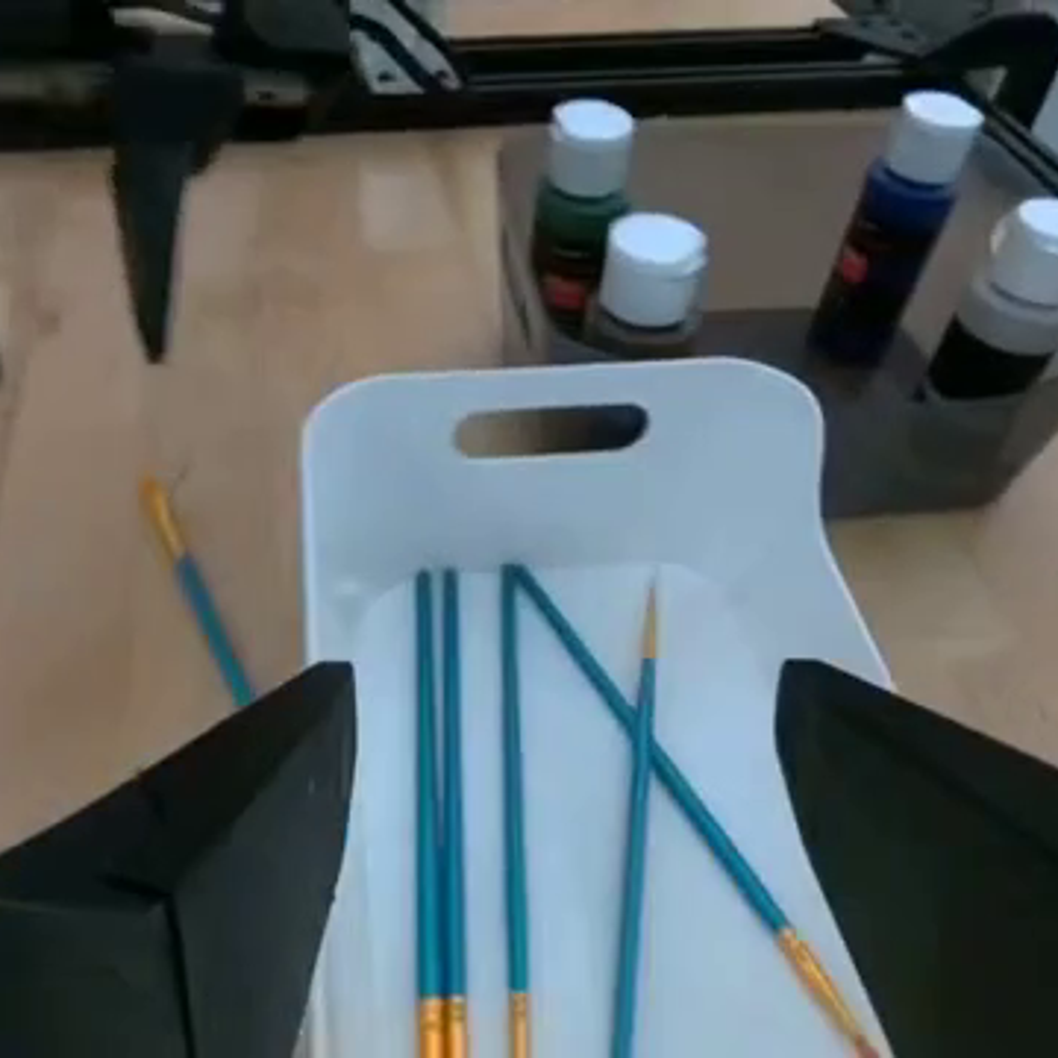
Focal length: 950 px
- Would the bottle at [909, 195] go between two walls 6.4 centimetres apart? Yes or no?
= yes
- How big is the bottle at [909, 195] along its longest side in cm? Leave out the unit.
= 10.1
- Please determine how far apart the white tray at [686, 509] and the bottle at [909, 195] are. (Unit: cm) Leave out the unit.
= 15.5
